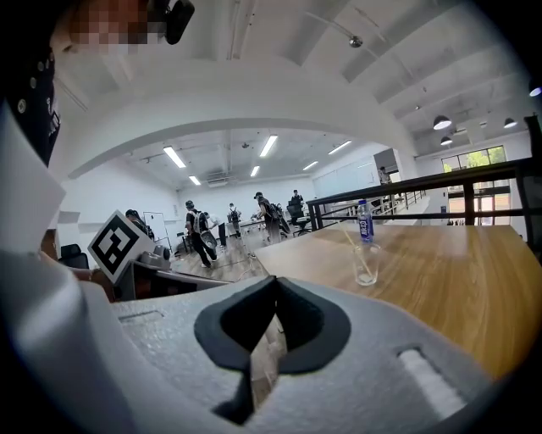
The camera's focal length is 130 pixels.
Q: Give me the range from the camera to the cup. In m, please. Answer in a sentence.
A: Its depth is about 0.30 m.
